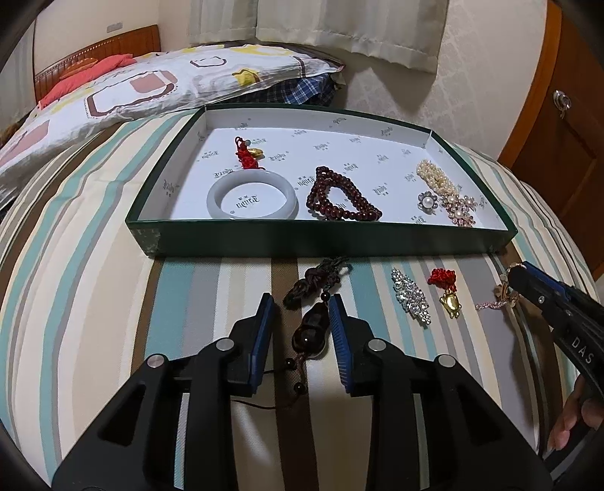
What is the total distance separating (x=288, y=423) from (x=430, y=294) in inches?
4.94

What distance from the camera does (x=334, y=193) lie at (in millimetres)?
200

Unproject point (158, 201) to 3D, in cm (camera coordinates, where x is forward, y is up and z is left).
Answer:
(15.2, 3.2, 11.0)

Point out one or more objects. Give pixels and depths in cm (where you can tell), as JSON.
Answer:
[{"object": "dark red bead bracelet", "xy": [341, 194]}, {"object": "pale bangle", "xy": [251, 194]}, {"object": "cord", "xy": [311, 328]}, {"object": "crystal brooch", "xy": [411, 294], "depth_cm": 13.7}, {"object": "patterned pillow", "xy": [132, 87], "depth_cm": 38.2}, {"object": "green tray", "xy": [320, 242], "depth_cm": 14.0}]

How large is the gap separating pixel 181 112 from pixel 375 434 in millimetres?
477

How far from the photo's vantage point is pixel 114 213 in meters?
0.156

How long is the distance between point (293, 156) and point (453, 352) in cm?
22.9

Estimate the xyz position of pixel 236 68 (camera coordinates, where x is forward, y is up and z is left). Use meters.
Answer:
(0.542, 0.534, 0.201)

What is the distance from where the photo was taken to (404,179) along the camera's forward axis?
0.237 m

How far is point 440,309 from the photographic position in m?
0.139

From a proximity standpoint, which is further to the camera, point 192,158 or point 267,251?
point 192,158

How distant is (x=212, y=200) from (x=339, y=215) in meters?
0.095

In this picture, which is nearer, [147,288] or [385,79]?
[147,288]

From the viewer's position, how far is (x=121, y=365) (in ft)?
0.291

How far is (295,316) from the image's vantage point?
0.417 feet

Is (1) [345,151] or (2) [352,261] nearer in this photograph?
(2) [352,261]

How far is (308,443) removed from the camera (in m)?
0.082

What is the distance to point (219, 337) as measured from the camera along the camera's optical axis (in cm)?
11.3
